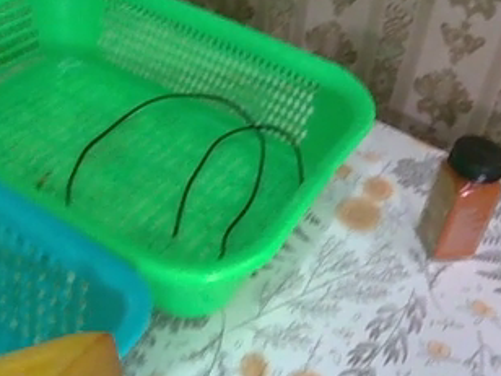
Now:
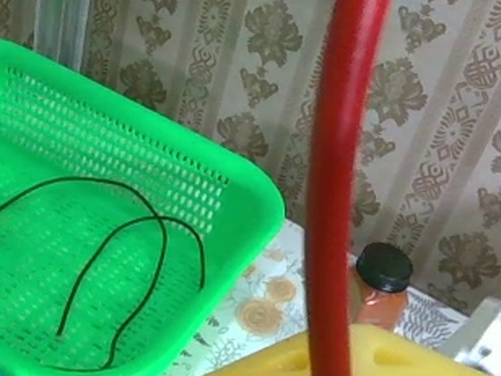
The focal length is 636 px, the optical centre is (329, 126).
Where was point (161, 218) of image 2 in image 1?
[258, 127]
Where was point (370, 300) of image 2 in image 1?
[464, 191]
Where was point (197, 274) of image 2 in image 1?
[296, 176]
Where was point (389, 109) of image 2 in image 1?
[476, 4]
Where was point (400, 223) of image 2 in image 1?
[495, 120]
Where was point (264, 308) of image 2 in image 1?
[362, 206]
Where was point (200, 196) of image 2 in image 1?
[293, 103]
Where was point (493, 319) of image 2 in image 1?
moved
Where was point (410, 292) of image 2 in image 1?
out of view
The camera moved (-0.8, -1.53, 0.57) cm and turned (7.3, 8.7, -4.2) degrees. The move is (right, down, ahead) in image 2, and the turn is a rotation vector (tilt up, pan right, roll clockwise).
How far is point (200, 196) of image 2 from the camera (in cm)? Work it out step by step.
In image 1: (293, 103)
Lens distortion: small
Corrected for the turn = (293, 103) rotated by (-7.3, -8.7, 4.2) degrees = (193, 178)
Disparity in y = 178 - 196 = -18 px
Pixels from centre = 178 - 126 = 52 px
Depth = (focal length * move down - pixels from centre * move ahead) / disparity = (636 * (-1.53) - 52 * 0.57) / (-18) = (-973.08 - 29.64) / (-18) = -1002.72 / (-18) = 55.7 cm
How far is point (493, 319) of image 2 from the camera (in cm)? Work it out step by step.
In image 1: it moved, so can't triangulate
Depth by eye ≈ 15.4 cm
